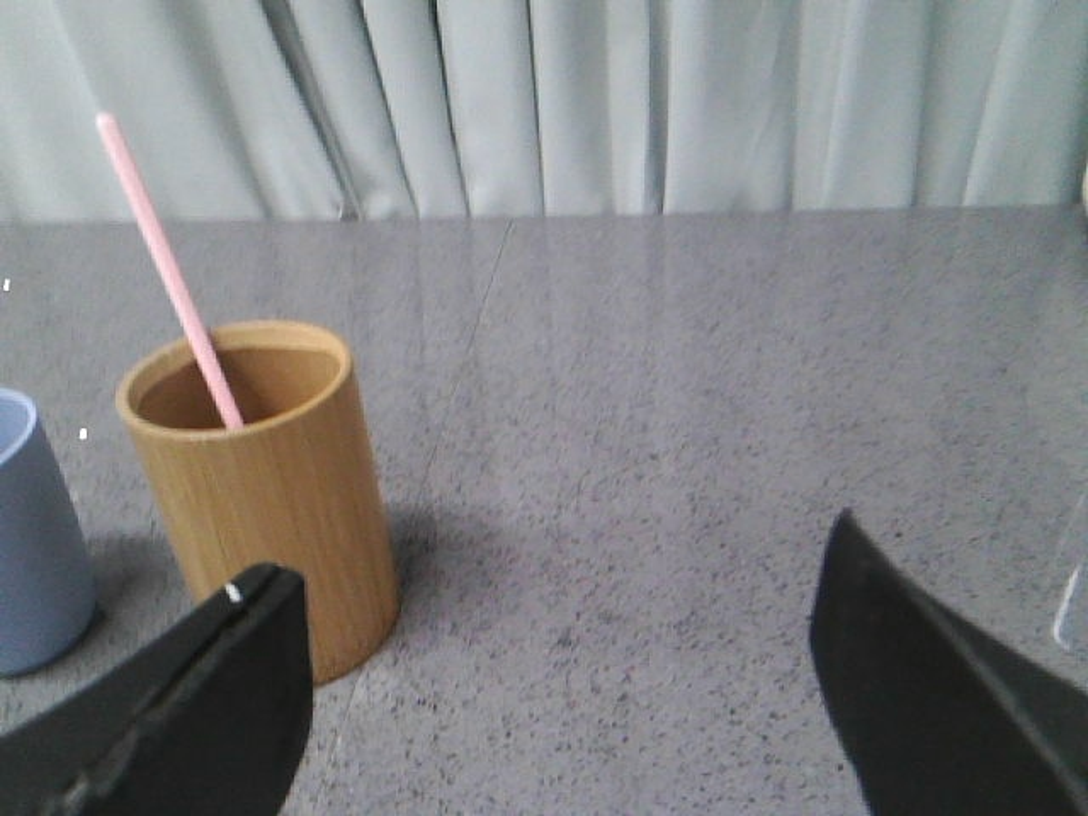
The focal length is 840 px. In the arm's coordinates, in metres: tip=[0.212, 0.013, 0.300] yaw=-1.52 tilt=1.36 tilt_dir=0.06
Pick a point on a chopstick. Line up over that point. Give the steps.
Chopstick: pixel (167, 266)
Spot straight below the gripper: below the image
Error right in the image ≈ -0.151 m
Error up in the image ≈ 0.220 m
Image right, in the arm's axes = (cos(yaw), sin(yaw)) = (cos(-1.52), sin(-1.52)) = (0.051, -0.999)
Image up, in the arm's axes = (-sin(yaw), cos(yaw)) = (0.999, 0.051)
Move = error right · image right + error up · image up = -0.151 · (0.051, -0.999) + 0.220 · (0.999, 0.051) = (0.212, 0.162) m
Goal = tip + move = (0.212, 0.013) + (0.212, 0.162) = (0.424, 0.175) m
Distance to move = √(0.212² + 0.162²) = 0.267 m
Lined up to begin with (within 0.02 m)? 0.267 ≥ 0.02, so no
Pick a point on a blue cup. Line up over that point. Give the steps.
Blue cup: pixel (33, 534)
Spot straight below the gripper: below the image
Error right in the image ≈ -0.214 m
Error up in the image ≈ 0.168 m
Image right, in the arm's axes = (cos(yaw), sin(yaw)) = (cos(-1.52), sin(-1.52)) = (0.051, -0.999)
Image up, in the arm's axes = (-sin(yaw), cos(yaw)) = (0.999, 0.051)
Move = error right · image right + error up · image up = -0.214 · (0.051, -0.999) + 0.168 · (0.999, 0.051) = (0.157, 0.222) m
Goal = tip + move = (0.212, 0.013) + (0.157, 0.222) = (0.369, 0.235) m
Distance to move = √(0.157² + 0.222²) = 0.272 m
Lined up to begin with (within 0.02 m)? 0.272 ≥ 0.02, so no
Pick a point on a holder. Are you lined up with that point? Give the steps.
Holder: pixel (262, 488)
Spot straight below the gripper: below the image
Error right in the image ≈ -0.106 m
Error up in the image ≈ 0.143 m
Image right, in the arm's axes = (cos(yaw), sin(yaw)) = (cos(-1.52), sin(-1.52)) = (0.051, -0.999)
Image up, in the arm's axes = (-sin(yaw), cos(yaw)) = (0.999, 0.051)
Move = error right · image right + error up · image up = -0.106 · (0.051, -0.999) + 0.143 · (0.999, 0.051) = (0.137, 0.113) m
Goal = tip + move = (0.212, 0.013) + (0.137, 0.113) = (0.349, 0.126) m
Distance to move = √(0.137² + 0.113²) = 0.178 m
Lined up (within 0.02 m)? 0.178 ≥ 0.02, so no
